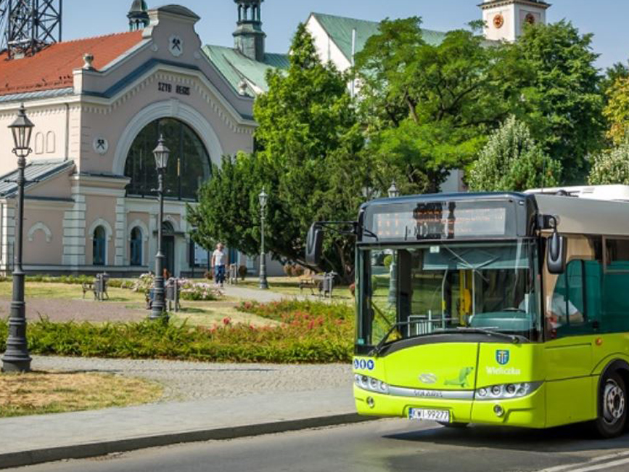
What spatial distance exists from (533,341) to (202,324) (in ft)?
61.6

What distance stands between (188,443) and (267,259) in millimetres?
56010

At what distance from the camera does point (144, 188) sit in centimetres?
6540

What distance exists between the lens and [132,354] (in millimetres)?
23402

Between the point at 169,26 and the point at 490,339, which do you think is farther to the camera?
the point at 169,26

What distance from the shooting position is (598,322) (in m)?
13.8

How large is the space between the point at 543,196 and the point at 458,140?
4685 cm

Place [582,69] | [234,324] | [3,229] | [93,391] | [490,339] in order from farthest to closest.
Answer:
[582,69] > [3,229] > [234,324] > [93,391] > [490,339]

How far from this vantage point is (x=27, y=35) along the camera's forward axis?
74824 mm

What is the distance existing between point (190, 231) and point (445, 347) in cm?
4840

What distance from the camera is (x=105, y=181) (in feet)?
204

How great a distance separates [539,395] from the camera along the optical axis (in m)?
12.8

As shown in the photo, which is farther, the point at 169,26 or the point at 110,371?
the point at 169,26

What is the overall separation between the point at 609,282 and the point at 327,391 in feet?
19.7

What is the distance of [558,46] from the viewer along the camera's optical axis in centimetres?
7275

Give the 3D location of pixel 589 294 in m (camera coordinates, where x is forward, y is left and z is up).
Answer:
(13.69, -3.18, -0.67)

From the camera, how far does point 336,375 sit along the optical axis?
2161cm

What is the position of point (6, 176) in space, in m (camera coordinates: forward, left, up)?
(62.20, 15.92, 3.06)

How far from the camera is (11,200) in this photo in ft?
193

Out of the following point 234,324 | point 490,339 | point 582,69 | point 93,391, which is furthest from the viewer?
point 582,69

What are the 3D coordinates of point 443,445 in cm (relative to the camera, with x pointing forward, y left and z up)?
(1370, -149, -241)

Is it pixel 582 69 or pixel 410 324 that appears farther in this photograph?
pixel 582 69

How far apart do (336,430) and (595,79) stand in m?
60.9
